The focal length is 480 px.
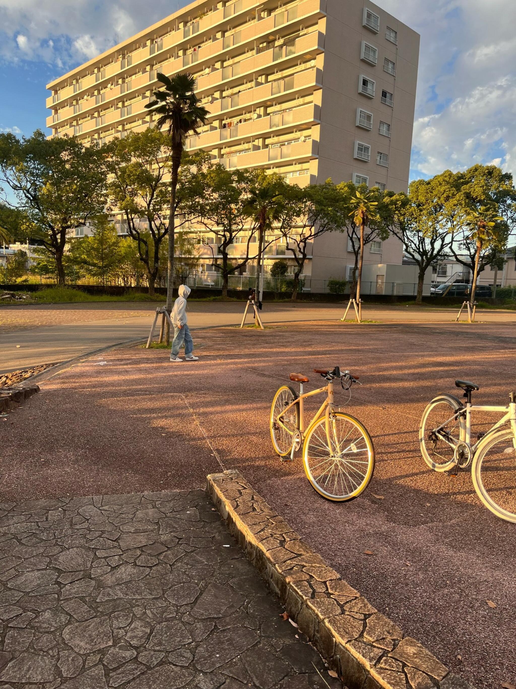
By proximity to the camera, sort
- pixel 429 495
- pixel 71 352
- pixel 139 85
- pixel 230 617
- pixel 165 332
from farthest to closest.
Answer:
pixel 139 85 > pixel 165 332 > pixel 71 352 > pixel 429 495 > pixel 230 617

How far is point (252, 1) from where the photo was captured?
4588cm

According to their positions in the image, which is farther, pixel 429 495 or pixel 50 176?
pixel 50 176

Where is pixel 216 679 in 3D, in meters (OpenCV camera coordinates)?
(-0.19, 1.50, 2.13)

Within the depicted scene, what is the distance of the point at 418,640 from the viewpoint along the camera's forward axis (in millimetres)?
2385

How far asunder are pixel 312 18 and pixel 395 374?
143 ft

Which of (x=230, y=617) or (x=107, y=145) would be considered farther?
(x=107, y=145)

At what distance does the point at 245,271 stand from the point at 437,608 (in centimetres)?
4480

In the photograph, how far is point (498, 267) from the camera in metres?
44.5

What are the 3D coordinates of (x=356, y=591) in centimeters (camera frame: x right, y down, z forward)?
(52, 130, 249)

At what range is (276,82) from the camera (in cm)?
4441

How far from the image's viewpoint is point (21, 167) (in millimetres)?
30750

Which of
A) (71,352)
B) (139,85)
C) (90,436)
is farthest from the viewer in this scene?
(139,85)

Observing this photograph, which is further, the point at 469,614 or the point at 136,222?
the point at 136,222

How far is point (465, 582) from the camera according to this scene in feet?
9.50

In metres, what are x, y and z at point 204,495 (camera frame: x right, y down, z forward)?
(-0.45, 1.27, 4.02)

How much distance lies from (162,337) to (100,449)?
774cm

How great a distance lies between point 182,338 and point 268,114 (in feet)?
143

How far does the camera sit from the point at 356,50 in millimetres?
44375

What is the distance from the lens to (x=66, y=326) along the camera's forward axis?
55.4 ft

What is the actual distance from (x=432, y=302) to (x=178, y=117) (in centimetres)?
3388

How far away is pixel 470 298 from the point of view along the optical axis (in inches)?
1444

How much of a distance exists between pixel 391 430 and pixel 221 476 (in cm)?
282
